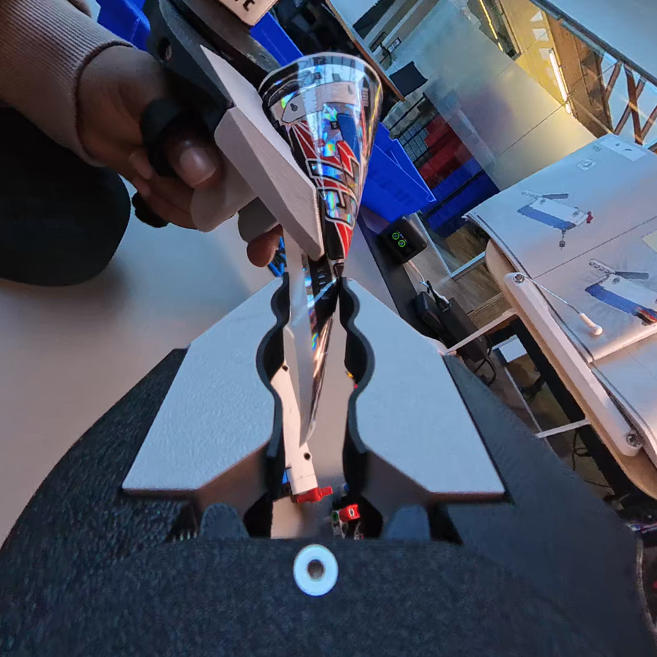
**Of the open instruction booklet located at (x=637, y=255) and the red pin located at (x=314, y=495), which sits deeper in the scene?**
the open instruction booklet

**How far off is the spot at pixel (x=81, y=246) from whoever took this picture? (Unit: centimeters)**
20.8 cm

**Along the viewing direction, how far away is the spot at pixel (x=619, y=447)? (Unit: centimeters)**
37.2 cm

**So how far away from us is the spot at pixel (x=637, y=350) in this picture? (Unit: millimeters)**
383 mm

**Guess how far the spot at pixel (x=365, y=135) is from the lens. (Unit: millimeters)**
157 mm

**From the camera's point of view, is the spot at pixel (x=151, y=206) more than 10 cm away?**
yes

